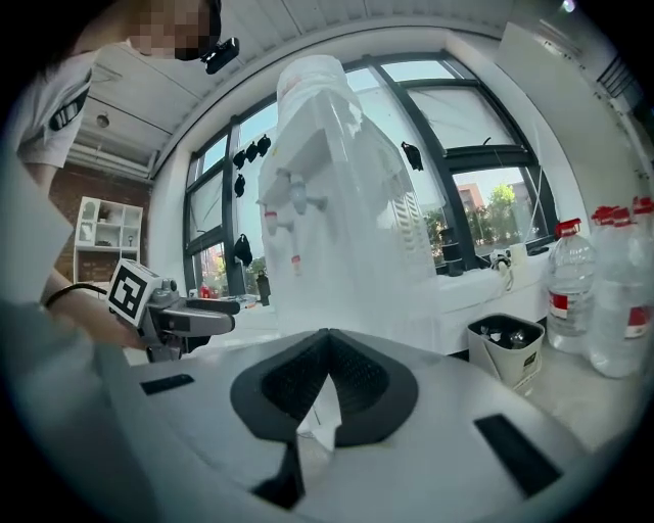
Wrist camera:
### what is distance between the spot at pixel (198,165) and the spot at pixel (247,147)
I need it in centimeters. No need to be exact.
Close to 121 cm.

### Hey, which is nearer the camera, the spot at pixel (231,290) or the spot at pixel (265,299)?
Should be the spot at pixel (265,299).

### What's the range from the camera to the spot at pixel (198,165)? I need it in centimeters. No need to be exact.
Maybe 171 cm.

### Distance of the spot at pixel (265,299) relative to the spot at pixel (458,347)? I need it in centimeters. No need to be exact.
Straight line: 111 cm.

### What is the direct line distance between the spot at pixel (192,262) and the spot at pixel (343,152)? I need it in centimeters. No need to be exact.
Around 229 cm.

### Estimate the camera's range to the spot at pixel (192,262). I need it in centimeters. No need to be exact.
It's roughly 160 cm from the lens.

